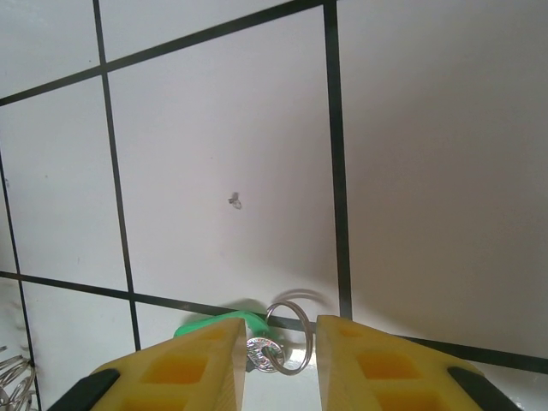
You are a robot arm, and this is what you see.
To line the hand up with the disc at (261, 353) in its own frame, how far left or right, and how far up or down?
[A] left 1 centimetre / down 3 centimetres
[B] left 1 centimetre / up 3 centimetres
A

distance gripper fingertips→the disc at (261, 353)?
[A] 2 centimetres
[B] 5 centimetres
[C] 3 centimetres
C

